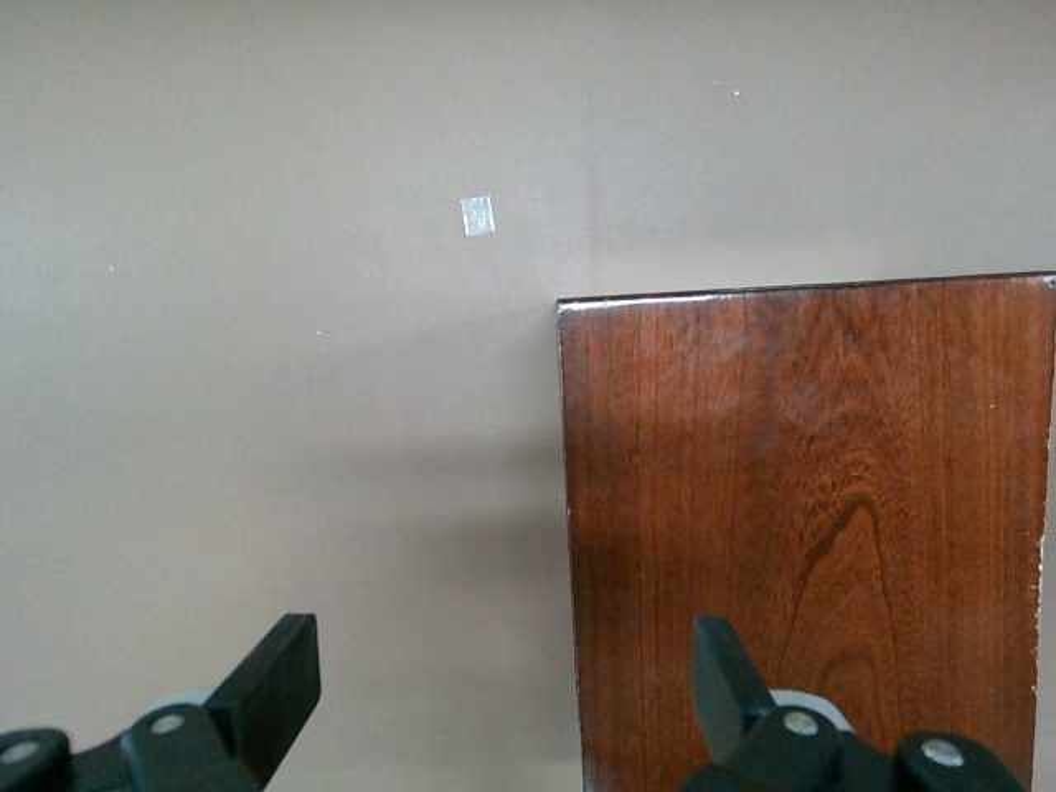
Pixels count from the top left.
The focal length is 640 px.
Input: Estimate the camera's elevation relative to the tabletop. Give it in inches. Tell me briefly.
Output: It's 21.5 inches up.
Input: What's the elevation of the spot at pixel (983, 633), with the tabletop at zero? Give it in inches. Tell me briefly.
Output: Its height is 8.2 inches.
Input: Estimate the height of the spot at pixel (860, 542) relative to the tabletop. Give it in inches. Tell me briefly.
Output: It's 8.2 inches up.
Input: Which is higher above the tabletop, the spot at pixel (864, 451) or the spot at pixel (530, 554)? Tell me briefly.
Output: It's the spot at pixel (864, 451).
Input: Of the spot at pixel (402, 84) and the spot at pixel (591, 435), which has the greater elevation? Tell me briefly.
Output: The spot at pixel (591, 435) is higher.
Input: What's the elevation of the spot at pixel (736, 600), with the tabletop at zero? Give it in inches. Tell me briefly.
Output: It's 8.2 inches up.
